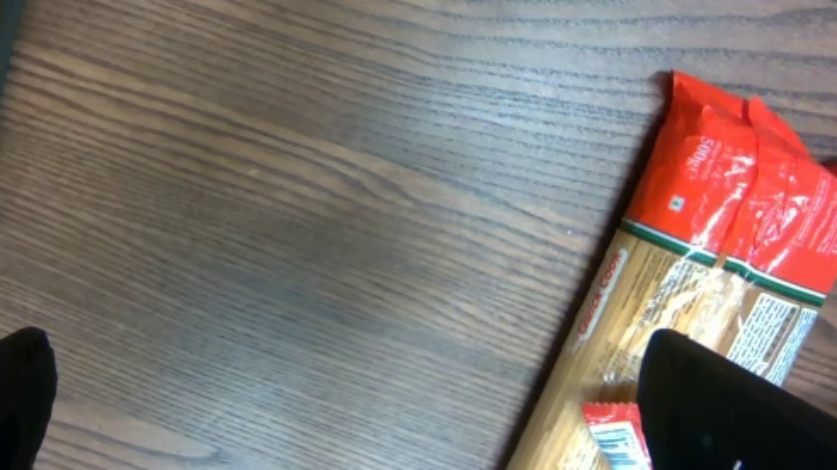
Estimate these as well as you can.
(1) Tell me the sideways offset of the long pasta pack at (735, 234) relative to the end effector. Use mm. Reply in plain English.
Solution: Just about 158 millimetres to the right.
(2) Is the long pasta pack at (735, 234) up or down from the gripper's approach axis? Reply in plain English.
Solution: You'd move down.
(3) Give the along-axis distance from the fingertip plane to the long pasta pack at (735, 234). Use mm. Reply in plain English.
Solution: Roughly 113 millimetres.
